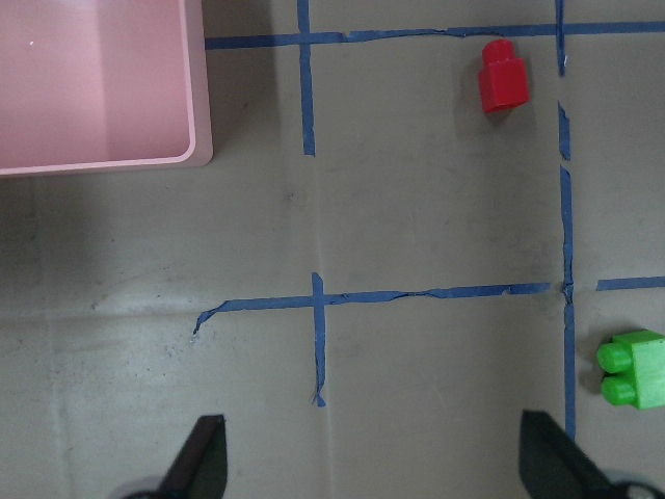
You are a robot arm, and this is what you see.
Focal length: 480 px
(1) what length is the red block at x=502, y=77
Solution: 6.1 cm.
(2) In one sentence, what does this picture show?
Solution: It shows a view from above of a taped work surface holding a pink container and two toy blocks, with the dark fingers of a gripper at the bottom.
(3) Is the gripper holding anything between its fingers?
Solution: No, it's empty.
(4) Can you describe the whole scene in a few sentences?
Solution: A flat, brownish-grey surface is marked with strips of blue tape that form lines and crosses. A pink container sits in the top left corner, a red toy block is near the top right, and a green toy block is at the right edge. Two dark gripper fingers reach in from the bottom of the view.
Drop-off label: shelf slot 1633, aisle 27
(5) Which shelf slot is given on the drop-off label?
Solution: The label gives shelf slot 1633.
